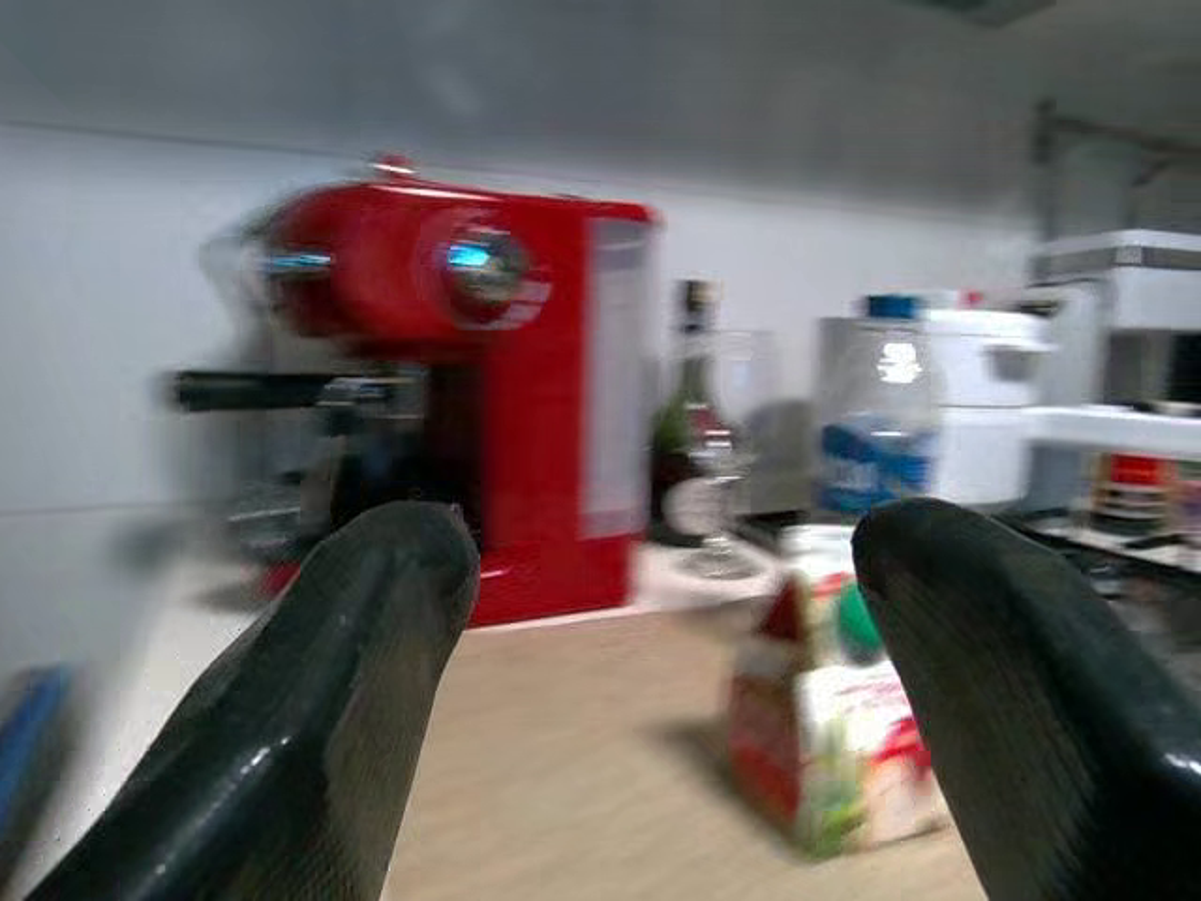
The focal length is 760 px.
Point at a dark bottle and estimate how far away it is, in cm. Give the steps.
Pixel: (682, 492)
Endpoints: (679, 545), (689, 281)
Span in pixels = sqrt((689 - 679)^2 + (545 - 281)^2) = 264 px
Actual span: about 23.5 cm
Depth = focal length * actual span / span in pixels = 760 * 23.5 / 264 = 67.7 cm
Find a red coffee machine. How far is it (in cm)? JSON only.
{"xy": [477, 314], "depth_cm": 45.7}
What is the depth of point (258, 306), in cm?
58.4
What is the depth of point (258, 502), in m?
0.47
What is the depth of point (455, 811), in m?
0.30
